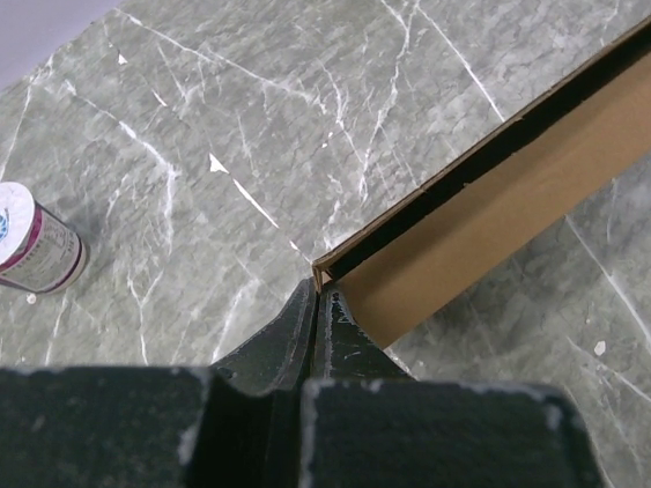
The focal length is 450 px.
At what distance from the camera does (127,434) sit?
0.105ft

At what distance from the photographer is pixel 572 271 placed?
259 millimetres

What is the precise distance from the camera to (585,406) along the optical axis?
0.229m

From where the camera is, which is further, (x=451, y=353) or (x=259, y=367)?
(x=451, y=353)

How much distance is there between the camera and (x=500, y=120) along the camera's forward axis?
0.315 metres

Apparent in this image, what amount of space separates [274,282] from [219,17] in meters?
0.298

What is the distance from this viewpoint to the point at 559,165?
0.156m

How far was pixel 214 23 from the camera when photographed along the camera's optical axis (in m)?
0.449

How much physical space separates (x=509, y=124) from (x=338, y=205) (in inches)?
6.69

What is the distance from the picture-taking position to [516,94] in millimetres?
321

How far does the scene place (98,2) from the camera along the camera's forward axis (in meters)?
0.513

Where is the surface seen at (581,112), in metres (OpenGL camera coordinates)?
(0.091, 0.047, -0.157)

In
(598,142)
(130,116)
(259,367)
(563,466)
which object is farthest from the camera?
(130,116)

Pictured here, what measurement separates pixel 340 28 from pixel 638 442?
0.370 m

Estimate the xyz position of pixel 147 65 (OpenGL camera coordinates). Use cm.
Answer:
(-17.6, 17.6, -44.8)

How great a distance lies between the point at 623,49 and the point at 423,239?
10.7 centimetres

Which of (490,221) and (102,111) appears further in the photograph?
(102,111)

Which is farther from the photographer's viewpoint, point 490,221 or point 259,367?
point 490,221

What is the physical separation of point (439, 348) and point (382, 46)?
254mm

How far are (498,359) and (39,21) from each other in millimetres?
562

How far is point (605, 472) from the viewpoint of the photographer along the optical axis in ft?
0.708

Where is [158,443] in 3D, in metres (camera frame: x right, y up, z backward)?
(-0.011, -0.014, -0.032)

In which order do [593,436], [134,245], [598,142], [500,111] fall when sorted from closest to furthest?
1. [598,142]
2. [593,436]
3. [500,111]
4. [134,245]
